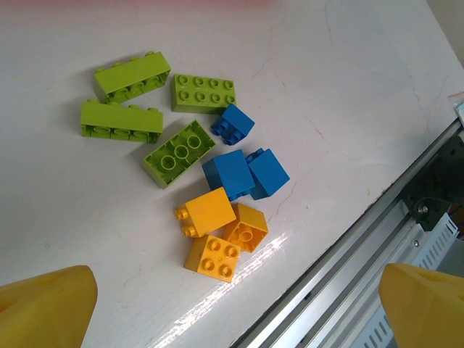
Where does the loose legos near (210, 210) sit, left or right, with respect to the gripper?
Left
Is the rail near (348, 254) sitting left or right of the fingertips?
Right
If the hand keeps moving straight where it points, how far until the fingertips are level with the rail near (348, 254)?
20.1cm
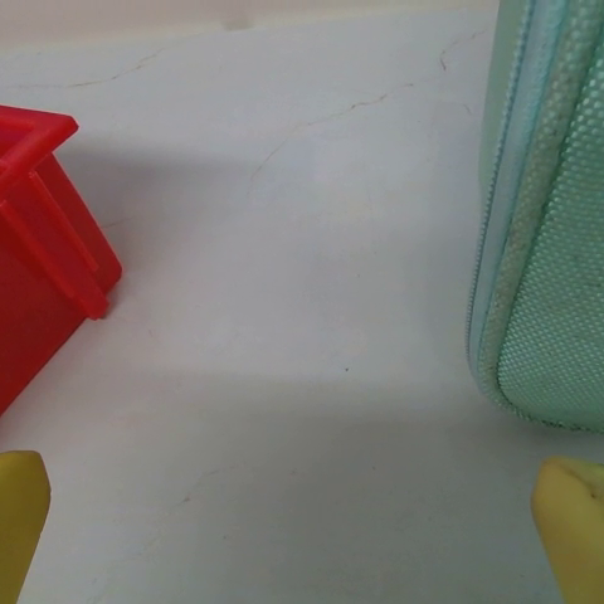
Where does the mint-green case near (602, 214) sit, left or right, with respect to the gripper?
Right
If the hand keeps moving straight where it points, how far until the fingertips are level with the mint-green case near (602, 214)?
1.4cm
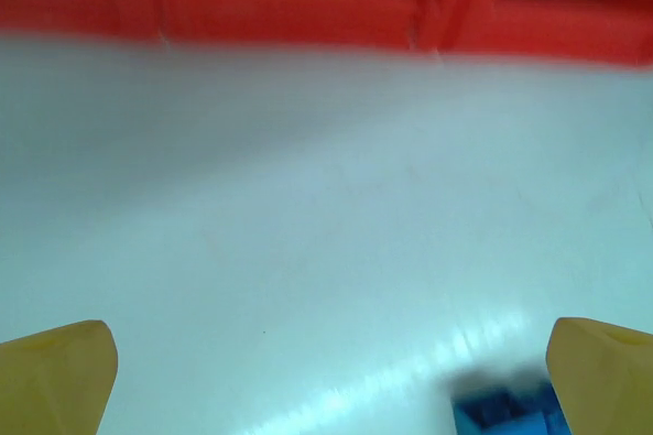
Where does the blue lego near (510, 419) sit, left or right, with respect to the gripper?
Right
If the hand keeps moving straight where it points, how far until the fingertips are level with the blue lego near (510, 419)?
6.6cm
